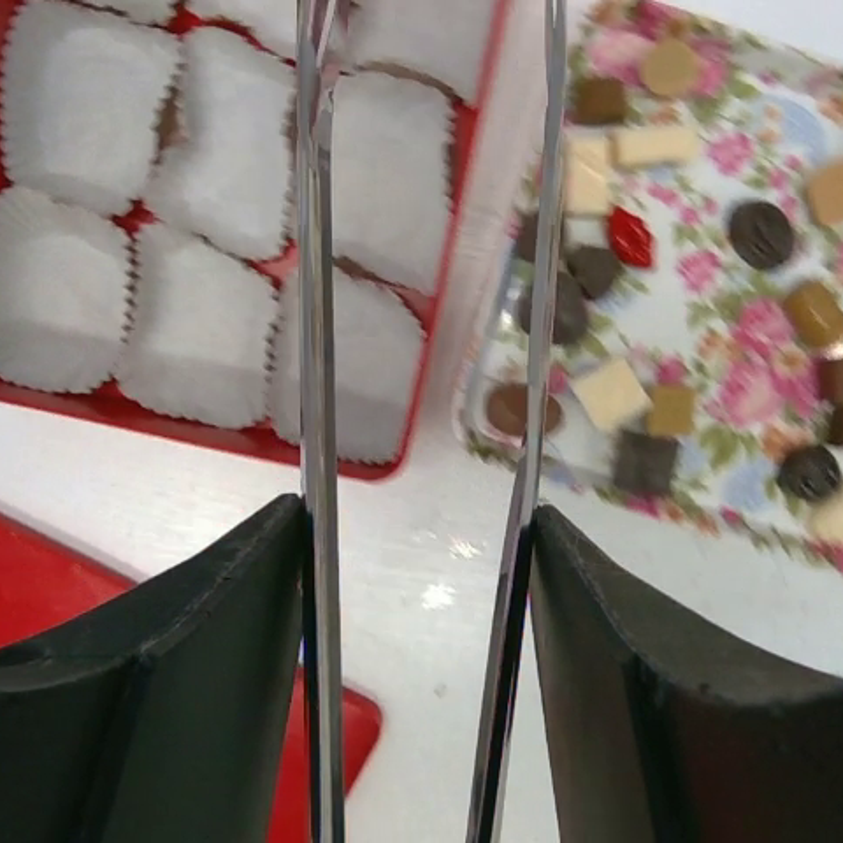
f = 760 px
<question>If the gripper moves right in the camera's view, relative to the dark square @ <647, 457> is it heading away from it or toward it?</question>
<answer>toward it</answer>
<question>Which direction in the camera image, left or right, would you advise sending the gripper so it ends up farther from the cream square @ <610, 394>?</question>
<answer>left</answer>
